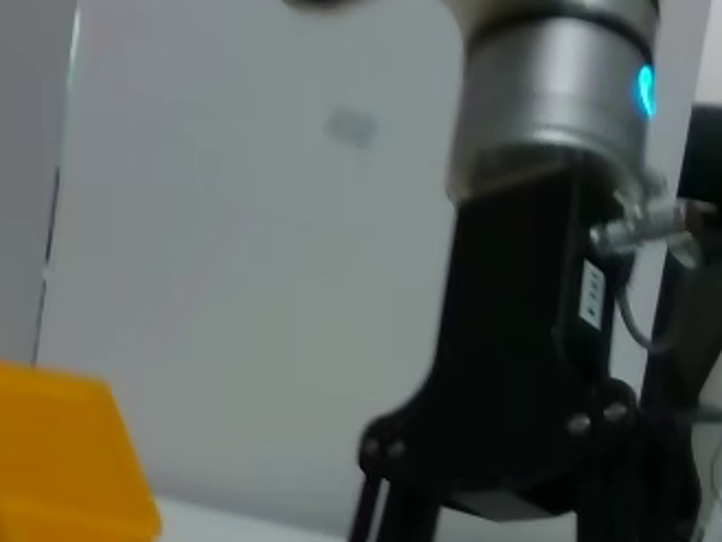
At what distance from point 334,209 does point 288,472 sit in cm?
17.8

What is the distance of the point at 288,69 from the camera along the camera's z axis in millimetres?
876

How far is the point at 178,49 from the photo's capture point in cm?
88.7

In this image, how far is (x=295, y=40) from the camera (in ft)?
2.871

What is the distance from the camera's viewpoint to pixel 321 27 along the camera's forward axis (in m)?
0.871

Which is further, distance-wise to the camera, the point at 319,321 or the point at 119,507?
the point at 319,321

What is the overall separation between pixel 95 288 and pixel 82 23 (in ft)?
0.587

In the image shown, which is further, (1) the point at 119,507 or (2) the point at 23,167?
(2) the point at 23,167

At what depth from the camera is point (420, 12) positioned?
0.862 metres

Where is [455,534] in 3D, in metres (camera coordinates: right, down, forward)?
(0.061, 0.170, 0.864)

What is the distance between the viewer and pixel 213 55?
2.898 feet

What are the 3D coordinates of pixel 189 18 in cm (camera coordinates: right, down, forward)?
(-11.3, -16.7, 88.5)

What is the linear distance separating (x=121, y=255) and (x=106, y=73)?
123 mm

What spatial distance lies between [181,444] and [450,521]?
188 mm

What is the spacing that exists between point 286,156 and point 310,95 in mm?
42

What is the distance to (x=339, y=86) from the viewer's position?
87.2 cm

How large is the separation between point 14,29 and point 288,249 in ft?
0.730

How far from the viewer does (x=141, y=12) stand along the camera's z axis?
0.889 meters

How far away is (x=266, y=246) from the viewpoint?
2.895 ft

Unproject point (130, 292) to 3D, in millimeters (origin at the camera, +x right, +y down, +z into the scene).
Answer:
(-156, 15, 899)
